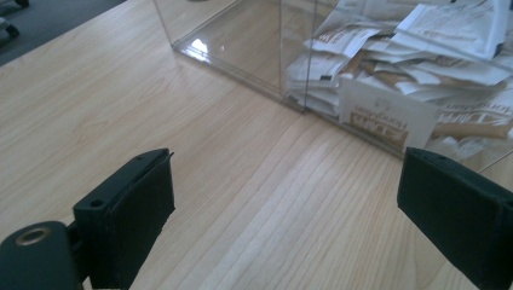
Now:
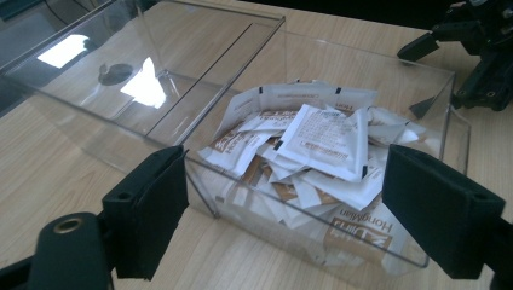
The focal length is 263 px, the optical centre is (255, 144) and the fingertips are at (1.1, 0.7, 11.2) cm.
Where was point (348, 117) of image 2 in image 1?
[478, 6]
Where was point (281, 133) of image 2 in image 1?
[391, 29]
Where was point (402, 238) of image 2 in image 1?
out of view
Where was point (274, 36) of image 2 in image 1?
out of view
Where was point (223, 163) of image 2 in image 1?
[330, 49]
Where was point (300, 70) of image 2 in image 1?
out of view
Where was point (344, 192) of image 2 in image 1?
[466, 75]
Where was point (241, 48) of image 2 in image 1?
out of view
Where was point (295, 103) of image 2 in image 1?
[401, 13]
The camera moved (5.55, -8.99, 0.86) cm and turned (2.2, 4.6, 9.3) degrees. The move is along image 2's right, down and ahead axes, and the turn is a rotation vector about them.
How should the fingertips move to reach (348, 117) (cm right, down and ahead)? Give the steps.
In image 1: (478, 6)
Lens distortion: small
With the camera's turn undone = (478, 6) rotated by (-2.2, -4.6, -9.3) degrees = (418, -4)
Disparity in y = -4 - 117 = -121 px
Pixels from centre = -4 - 144 = -148 px
Depth = (focal length × move down - pixels from centre × move ahead) / disparity = (263 × (-8.99) - (-148) × 0.86) / (-121) = (-2364.37 - (-127.28)) / (-121) = -2237.09 / (-121) = 18.5 cm
Right of the camera = (x - centre x) × depth / focal length = (348 - 255) × 18.5 / 263 = 6.5 cm
Down from the camera = (y - centre y) × depth / focal length = (117 - 144) × 18.5 / 263 = -1.9 cm
Offset = (right, down, depth) - fingertips = (6.5, -1.9, 18.5) - (1.1, 0.7, 11.2) = (5.4, -2.6, 7.3) cm
Between the fingers? no
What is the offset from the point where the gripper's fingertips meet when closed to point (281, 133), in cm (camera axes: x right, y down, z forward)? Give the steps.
In image 1: (391, 29)
Lens distortion: small
With the camera's turn undone = (391, 29) rotated by (-2.2, -4.6, -9.3) degrees = (345, 27)
Disparity in y = 27 - 133 = -106 px
Pixels from centre = 27 - 144 = -117 px
Depth = (focal length × move down - pixels from centre × move ahead) / disparity = (263 × (-8.99) - (-117) × 0.86) / (-106) = (-2364.37 - (-100.62)) / (-106) = -2263.75 / (-106) = 21.4 cm
Right of the camera = (x - centre x) × depth / focal length = (281 - 255) × 21.4 / 263 = 2.1 cm
Down from the camera = (y - centre y) × depth / focal length = (133 - 144) × 21.4 / 263 = -0.9 cm
Offset = (right, down, depth) - fingertips = (2.1, -0.9, 21.4) - (1.1, 0.7, 11.2) = (1.0, -1.6, 10.2) cm
Between the fingers? no
